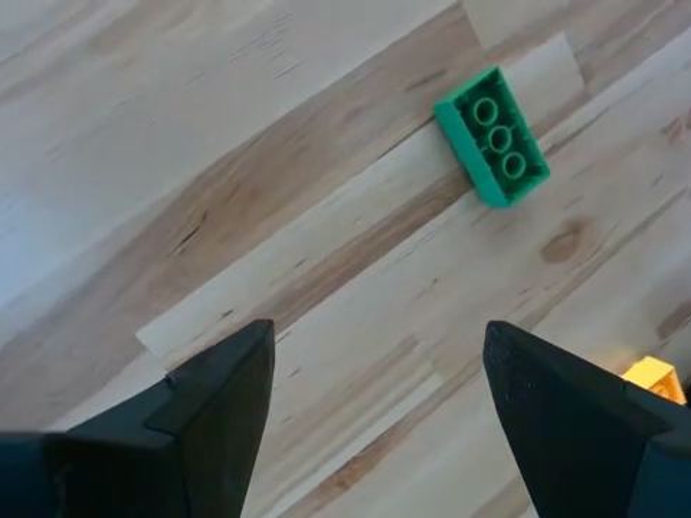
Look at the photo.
Question: Determine the lateral and vertical displacement of the end effector required to align it with the orange block located at x=651, y=374 in the gripper's frame. In centimeters, please.
Answer: Right by 18.9 cm, down by 11.6 cm.

Question: In gripper terms, how much left/right and up/down until the tool tip points at the green block located at x=478, y=114, in centimeters?
Answer: Right by 5.8 cm, up by 4.6 cm.

Question: From the fingertips, how far forward (along the gripper axis) is the orange block located at x=651, y=374, in centimeters?
Answer: 16.3 cm.

Question: How far ahead along the tool axis is the green block located at x=478, y=114 from the TCP, in centimeters?
Answer: 15.5 cm.

